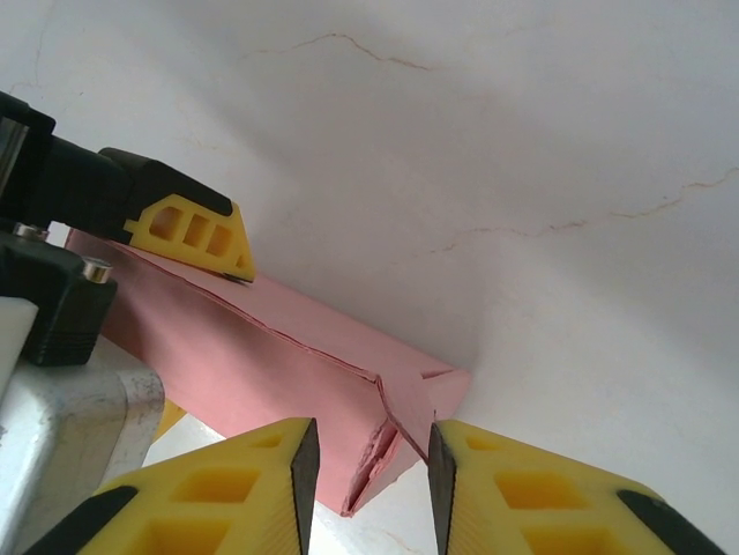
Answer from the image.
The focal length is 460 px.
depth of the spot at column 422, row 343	24 centimetres
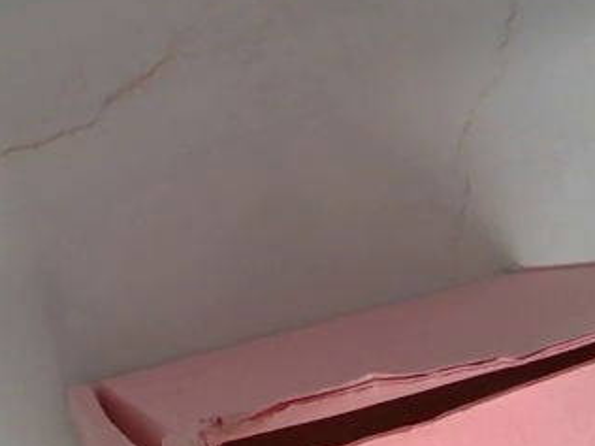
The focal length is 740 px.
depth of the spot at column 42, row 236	21 centimetres
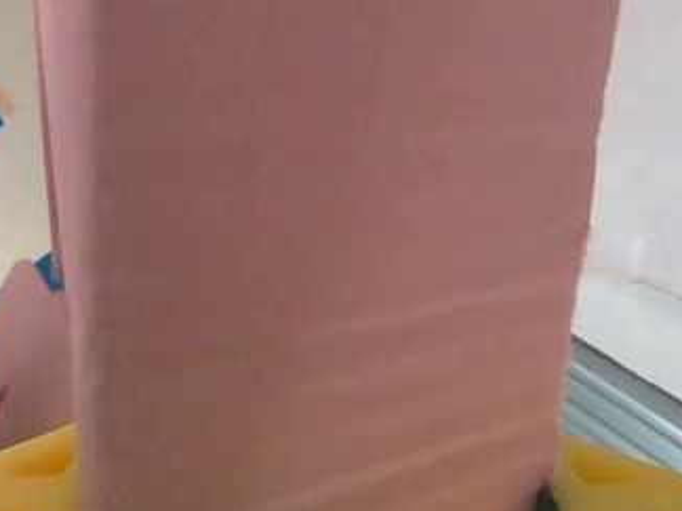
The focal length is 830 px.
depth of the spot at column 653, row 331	30 centimetres
